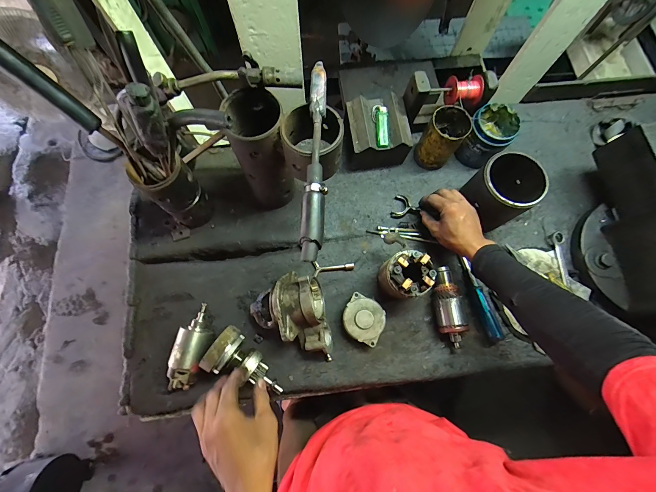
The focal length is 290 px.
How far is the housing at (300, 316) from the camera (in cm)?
51.9
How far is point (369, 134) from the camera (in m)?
0.558
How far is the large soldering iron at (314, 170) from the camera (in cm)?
37.3
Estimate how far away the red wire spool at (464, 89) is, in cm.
56.3
